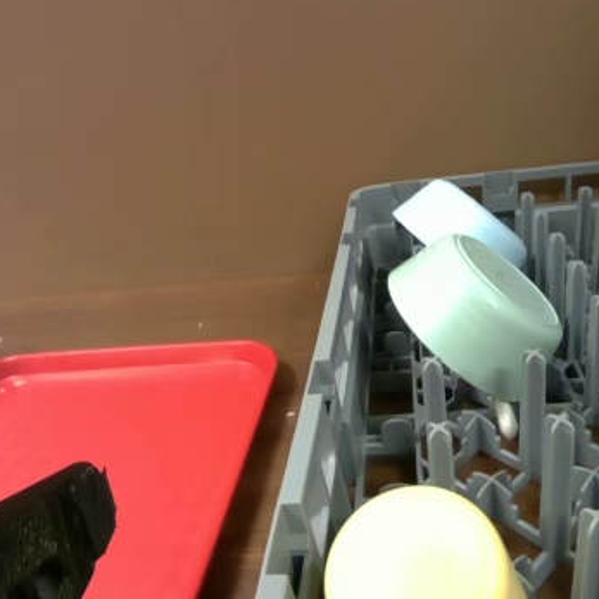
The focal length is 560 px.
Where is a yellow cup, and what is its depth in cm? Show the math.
Pixel: (416, 549)
Edge pixels: (335, 542), (501, 542)
Apparent span = 501 − 335 = 166 px
True span ≈ 5.4 cm
Depth = focal length × true span ÷ apparent span = 560 × 5.4 ÷ 166 = 18.2 cm
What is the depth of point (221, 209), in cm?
61.0
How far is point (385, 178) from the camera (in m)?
0.581
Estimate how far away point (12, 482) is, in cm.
38.1
